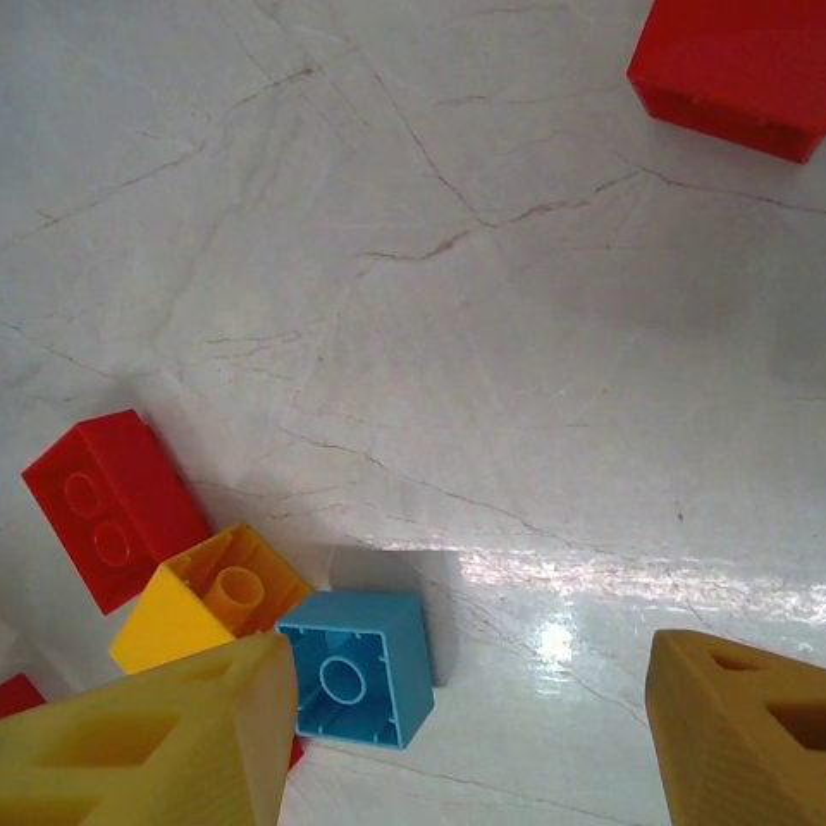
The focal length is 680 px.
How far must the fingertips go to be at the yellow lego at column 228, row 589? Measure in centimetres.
Looks like 10.6 centimetres.
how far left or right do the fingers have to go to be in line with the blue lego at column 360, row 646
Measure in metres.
Something like 0.026 metres left.
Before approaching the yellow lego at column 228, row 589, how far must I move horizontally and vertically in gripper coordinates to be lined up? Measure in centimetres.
It's 6.2 centimetres left and 4.7 centimetres down in the gripper's frame.
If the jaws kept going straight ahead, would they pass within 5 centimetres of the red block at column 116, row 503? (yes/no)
no
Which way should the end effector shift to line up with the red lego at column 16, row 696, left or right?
Left, I think.
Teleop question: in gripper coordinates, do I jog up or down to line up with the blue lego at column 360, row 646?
In the gripper's own frame, the vertical direction toward the blue lego at column 360, row 646 is down.
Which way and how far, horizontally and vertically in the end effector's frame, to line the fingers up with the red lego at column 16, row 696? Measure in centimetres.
To line the gripper up with the red lego at column 16, row 696 in its own frame, it should move 16.3 centimetres left and 12.7 centimetres down.
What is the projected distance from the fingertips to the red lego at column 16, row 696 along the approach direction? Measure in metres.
0.105 metres along the approach axis.
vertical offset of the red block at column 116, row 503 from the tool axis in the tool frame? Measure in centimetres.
For the arm to point straight at the red block at column 116, row 503, its up/down shift in the gripper's frame is 3.2 centimetres down.
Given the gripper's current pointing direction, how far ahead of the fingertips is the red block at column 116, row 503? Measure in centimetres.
Approximately 8.9 centimetres.
